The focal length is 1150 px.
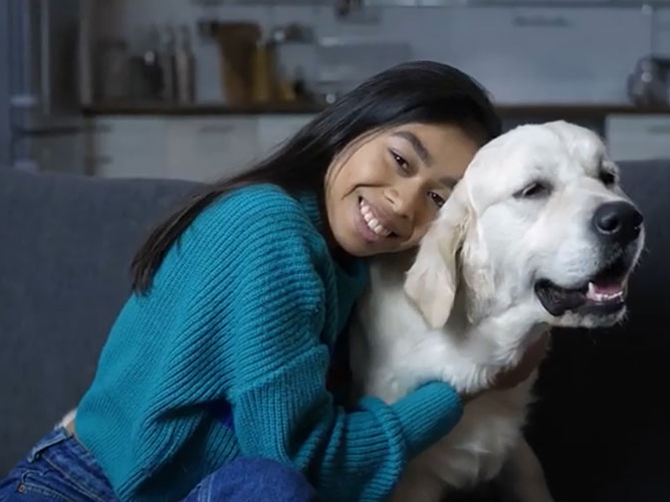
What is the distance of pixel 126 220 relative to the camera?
71.4 inches

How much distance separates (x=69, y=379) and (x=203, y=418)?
497 mm

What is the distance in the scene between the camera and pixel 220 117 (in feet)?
14.0

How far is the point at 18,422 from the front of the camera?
70.4 inches

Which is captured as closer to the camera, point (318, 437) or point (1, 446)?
point (318, 437)

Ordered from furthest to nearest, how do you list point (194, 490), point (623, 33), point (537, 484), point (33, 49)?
point (623, 33)
point (33, 49)
point (537, 484)
point (194, 490)

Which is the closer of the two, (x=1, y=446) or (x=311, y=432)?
(x=311, y=432)

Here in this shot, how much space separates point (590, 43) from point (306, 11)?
117 cm

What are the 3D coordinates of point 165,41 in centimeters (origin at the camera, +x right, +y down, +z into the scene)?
(-71, -87, 479)

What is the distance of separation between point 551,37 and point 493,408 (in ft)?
11.3

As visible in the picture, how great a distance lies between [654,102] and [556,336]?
282 cm

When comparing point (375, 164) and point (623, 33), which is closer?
point (375, 164)

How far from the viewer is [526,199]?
1.40 metres

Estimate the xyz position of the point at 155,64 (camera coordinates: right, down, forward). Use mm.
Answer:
(-727, -753, 4657)

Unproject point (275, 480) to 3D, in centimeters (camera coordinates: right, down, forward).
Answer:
(-6, 25, 124)

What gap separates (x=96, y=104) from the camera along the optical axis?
433cm

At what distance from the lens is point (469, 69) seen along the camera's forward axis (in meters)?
4.78

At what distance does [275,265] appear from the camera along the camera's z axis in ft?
4.33

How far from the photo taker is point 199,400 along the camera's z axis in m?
1.33

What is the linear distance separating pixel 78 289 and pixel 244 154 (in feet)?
8.24

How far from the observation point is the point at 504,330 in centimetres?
147

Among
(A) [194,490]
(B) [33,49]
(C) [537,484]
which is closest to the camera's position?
(A) [194,490]

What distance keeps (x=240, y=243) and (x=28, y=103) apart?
8.87ft
